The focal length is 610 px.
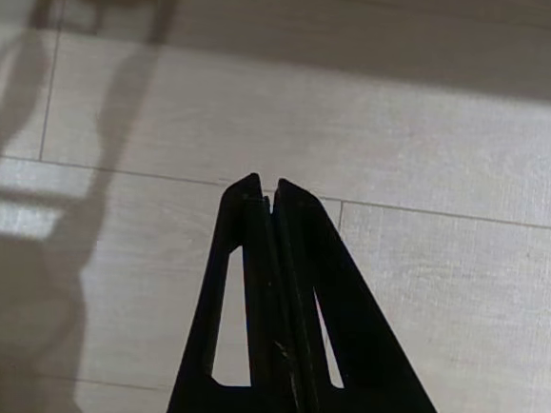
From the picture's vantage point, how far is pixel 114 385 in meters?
0.558

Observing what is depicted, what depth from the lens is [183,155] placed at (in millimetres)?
581

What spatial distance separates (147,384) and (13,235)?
0.189 meters

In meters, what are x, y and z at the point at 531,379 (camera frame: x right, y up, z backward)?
(0.248, -0.169, -0.616)

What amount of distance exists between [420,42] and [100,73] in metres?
0.314

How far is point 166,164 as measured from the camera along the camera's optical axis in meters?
0.579

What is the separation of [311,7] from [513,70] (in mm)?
211

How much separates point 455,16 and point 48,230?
17.68 inches

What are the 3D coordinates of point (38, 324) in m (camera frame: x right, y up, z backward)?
(-0.223, -0.110, -0.552)

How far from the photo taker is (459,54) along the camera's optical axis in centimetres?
62.5

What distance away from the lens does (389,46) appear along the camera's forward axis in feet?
2.020

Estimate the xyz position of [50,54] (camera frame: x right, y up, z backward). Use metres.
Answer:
(-0.215, 0.145, -0.569)

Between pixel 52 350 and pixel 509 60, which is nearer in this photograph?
pixel 52 350

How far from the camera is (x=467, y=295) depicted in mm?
611

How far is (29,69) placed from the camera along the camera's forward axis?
565mm

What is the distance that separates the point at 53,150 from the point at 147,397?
24.9 cm

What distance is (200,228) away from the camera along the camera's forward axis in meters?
0.579

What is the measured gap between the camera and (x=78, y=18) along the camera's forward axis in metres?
0.574

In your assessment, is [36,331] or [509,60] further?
[509,60]

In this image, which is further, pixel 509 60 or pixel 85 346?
pixel 509 60

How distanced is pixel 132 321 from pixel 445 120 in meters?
0.361
